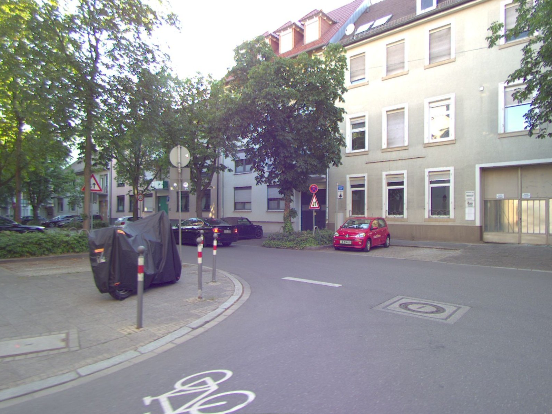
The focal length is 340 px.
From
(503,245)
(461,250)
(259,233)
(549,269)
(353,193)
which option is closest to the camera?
(549,269)

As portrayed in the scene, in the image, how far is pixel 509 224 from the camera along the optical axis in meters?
16.8

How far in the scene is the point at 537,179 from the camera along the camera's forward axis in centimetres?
1617

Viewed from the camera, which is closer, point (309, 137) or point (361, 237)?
point (361, 237)

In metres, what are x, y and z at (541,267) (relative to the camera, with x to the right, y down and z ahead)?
(7.86, 1.73, 10.18)

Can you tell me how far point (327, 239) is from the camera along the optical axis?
1735 cm

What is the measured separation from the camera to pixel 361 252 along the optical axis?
14.1 metres

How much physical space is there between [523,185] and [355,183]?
35.2 feet

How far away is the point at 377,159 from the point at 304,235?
7.70m

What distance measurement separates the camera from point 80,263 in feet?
33.9

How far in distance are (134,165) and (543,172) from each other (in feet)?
85.2

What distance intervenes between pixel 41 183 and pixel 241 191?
30015 mm

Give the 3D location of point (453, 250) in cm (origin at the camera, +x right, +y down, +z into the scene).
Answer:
(716, 171, 1384)

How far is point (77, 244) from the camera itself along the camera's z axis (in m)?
12.5

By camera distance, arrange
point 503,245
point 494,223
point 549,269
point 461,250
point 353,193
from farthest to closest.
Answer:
point 353,193, point 494,223, point 503,245, point 461,250, point 549,269

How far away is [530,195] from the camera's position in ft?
53.6

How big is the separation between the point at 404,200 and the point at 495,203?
4.31 meters

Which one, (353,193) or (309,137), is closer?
(309,137)

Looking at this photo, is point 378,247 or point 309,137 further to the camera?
point 309,137

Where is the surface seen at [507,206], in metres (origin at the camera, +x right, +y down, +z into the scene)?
(11.39, -0.04, 16.91)

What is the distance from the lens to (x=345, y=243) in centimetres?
1492

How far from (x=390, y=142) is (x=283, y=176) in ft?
24.3

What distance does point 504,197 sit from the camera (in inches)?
666
